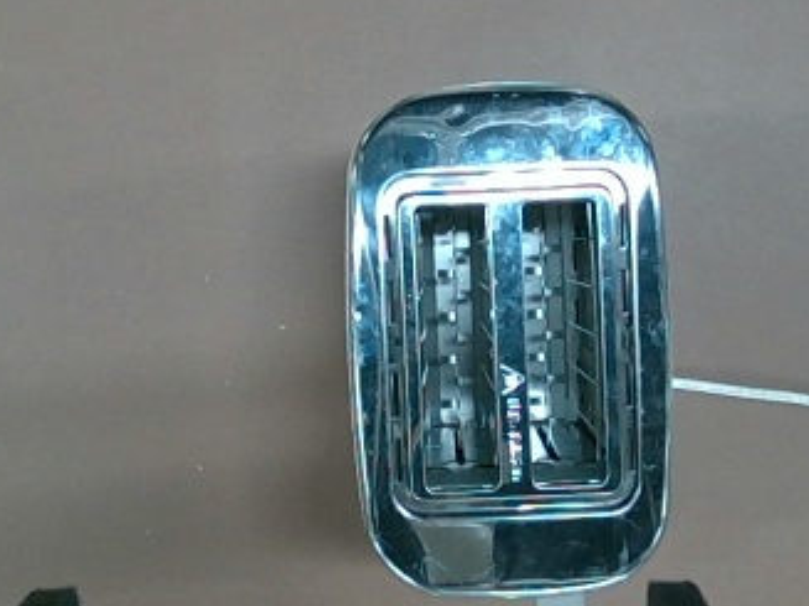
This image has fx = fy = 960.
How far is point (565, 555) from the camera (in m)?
0.461
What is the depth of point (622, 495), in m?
0.461
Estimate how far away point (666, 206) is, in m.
0.633
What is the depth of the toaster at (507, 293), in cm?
46.4
